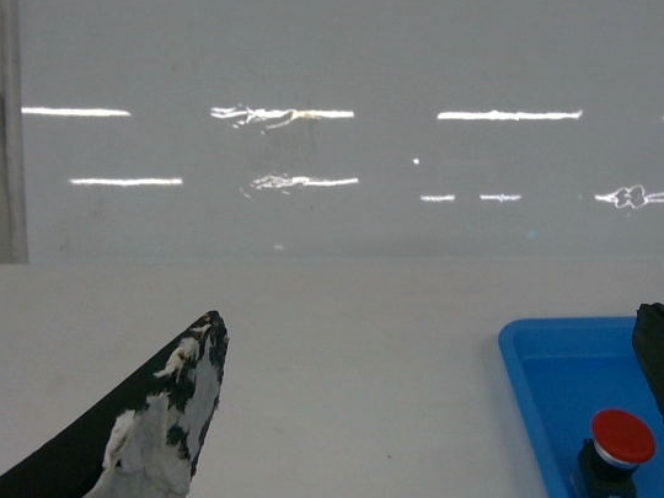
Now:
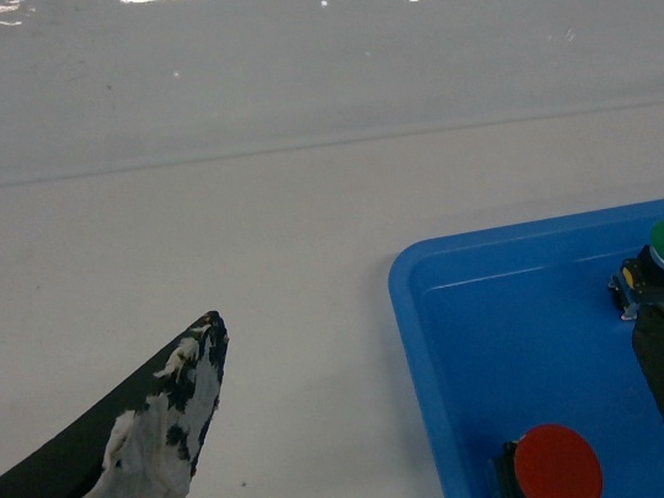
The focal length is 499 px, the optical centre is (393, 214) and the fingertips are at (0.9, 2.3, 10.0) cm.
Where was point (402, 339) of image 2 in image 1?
[509, 376]
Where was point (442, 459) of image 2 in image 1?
[540, 456]
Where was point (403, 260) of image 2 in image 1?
[509, 327]
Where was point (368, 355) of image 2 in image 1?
[480, 392]
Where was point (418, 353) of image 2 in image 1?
[521, 382]
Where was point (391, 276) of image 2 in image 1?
[500, 336]
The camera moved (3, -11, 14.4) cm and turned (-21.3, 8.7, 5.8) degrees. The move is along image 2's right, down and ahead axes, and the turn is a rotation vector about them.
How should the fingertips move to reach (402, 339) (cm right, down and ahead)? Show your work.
Match in image 1: (509, 376)
Lens distortion: small
Corrected for the turn = (509, 376) rotated by (21.3, -8.7, -5.8) degrees = (433, 176)
Disparity in y = 176 − 339 = -163 px
Pixels from centre = 176 − 214 = -38 px
Depth = (focal length × move down − pixels from centre × move ahead) / disparity = (499 × (-11) − (-38) × 14.4) / (-163) = (-5489 − (-547.2)) / (-163) = -4941.8 / (-163) = 30.3 cm
Right of the camera = (x − centre x) × depth / focal length = (402 − 393) × 30.3 / 499 = 0.5 cm
Down from the camera = (y − centre y) × depth / focal length = (339 − 214) × 30.3 / 499 = 7.6 cm
Offset = (right, down, depth) − fingertips = (0.5, 7.6, 30.3) − (0.9, 2.3, 10.0) = (-0.4, 5.3, 20.3) cm
Between the fingers? no
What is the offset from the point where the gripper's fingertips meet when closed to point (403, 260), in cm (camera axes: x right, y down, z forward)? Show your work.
Match in image 1: (509, 327)
Lens distortion: small
Corrected for the turn = (509, 327) rotated by (21.3, -8.7, -5.8) degrees = (431, 130)
Disparity in y = 130 − 260 = -130 px
Pixels from centre = 130 − 214 = -84 px
Depth = (focal length × move down − pixels from centre × move ahead) / disparity = (499 × (-11) − (-84) × 14.4) / (-130) = (-5489 − (-1209.6)) / (-130) = -4279.4 / (-130) = 32.9 cm
Right of the camera = (x − centre x) × depth / focal length = (403 − 393) × 32.9 / 499 = 0.7 cm
Down from the camera = (y − centre y) × depth / focal length = (260 − 214) × 32.9 / 499 = 3.0 cm
Offset = (right, down, depth) − fingertips = (0.7, 3.0, 32.9) − (0.9, 2.3, 10.0) = (-0.2, 0.7, 22.9) cm
Between the fingers? no
